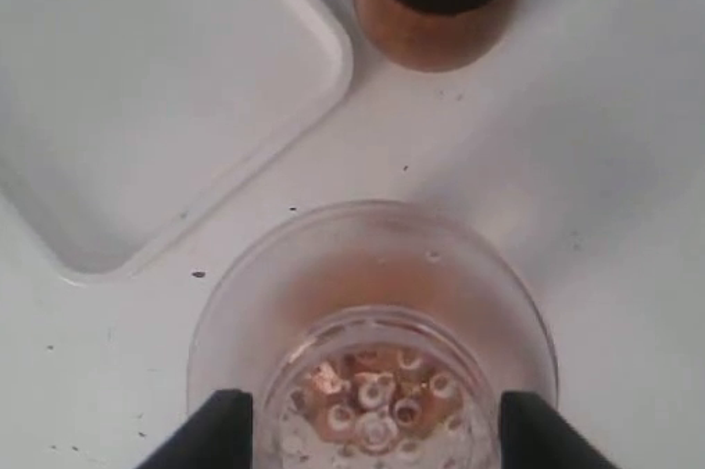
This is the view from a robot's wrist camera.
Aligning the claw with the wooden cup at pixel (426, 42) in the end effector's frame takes 2.2 centimeters right and 5.4 centimeters up.
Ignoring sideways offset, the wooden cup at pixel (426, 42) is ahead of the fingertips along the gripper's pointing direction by 17.4 centimeters.
